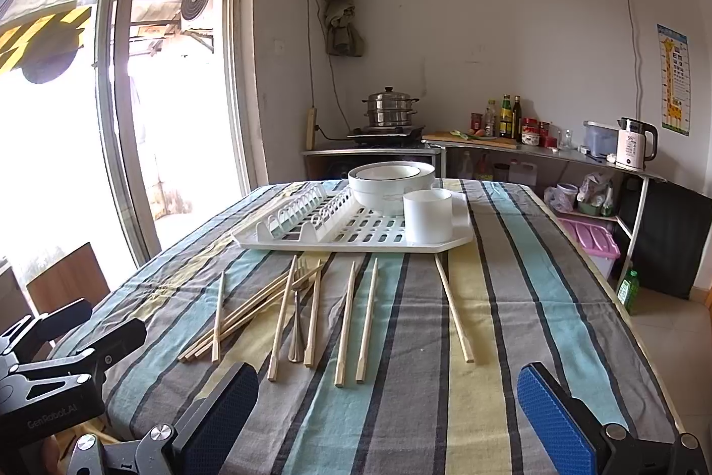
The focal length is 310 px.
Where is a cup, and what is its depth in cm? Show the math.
Location: (427, 208)
Endpoints: (404, 218), (452, 215)
Apparent span = sqrt((452 - 404)**2 + (218 - 215)**2) = 48 px
True span ~ 6.5 cm
Depth = focal length * true span / apparent span = 310 * 6.5 / 48 = 42.0 cm
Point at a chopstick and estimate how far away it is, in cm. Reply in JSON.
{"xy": [456, 316], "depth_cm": 30.0}
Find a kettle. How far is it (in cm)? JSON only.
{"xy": [632, 140], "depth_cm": 93.9}
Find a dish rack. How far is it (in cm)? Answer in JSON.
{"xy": [287, 229], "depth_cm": 51.0}
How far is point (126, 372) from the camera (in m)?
0.23
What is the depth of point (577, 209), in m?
1.44
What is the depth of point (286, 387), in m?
0.23
